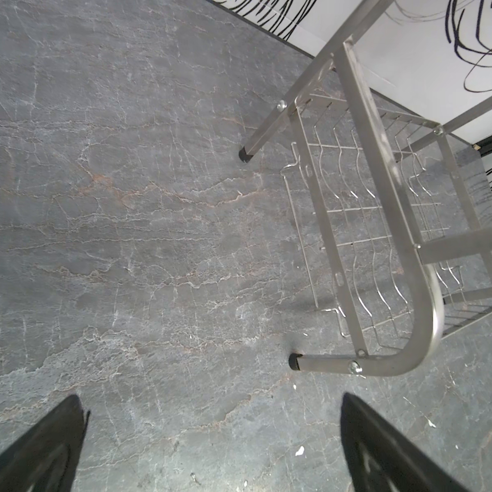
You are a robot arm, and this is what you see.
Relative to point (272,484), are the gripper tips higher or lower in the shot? higher
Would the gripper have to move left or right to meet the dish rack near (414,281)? right
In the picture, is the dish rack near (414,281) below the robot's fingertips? no
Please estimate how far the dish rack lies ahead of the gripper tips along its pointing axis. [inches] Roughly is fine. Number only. 3
